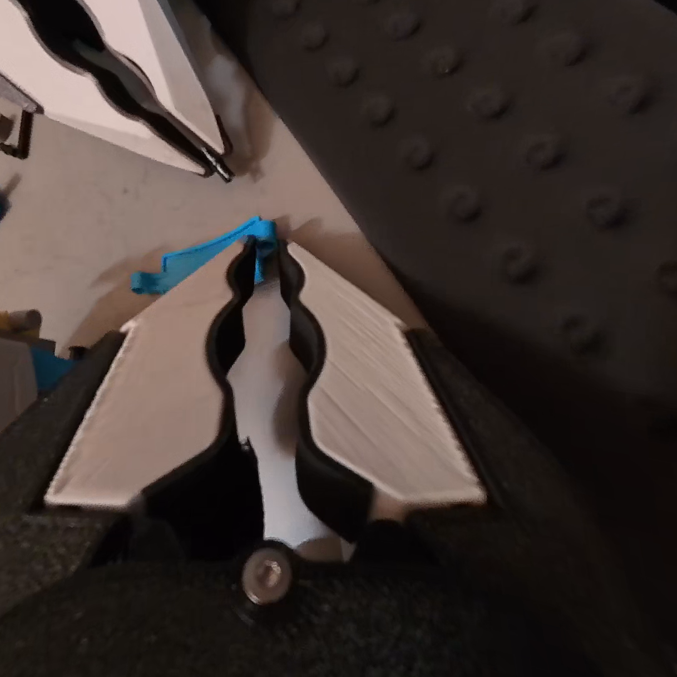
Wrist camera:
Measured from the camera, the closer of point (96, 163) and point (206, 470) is point (206, 470).
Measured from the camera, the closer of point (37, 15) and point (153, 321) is point (153, 321).
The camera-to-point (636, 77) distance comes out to 0.121 m.
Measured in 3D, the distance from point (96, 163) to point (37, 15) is 0.074 m.
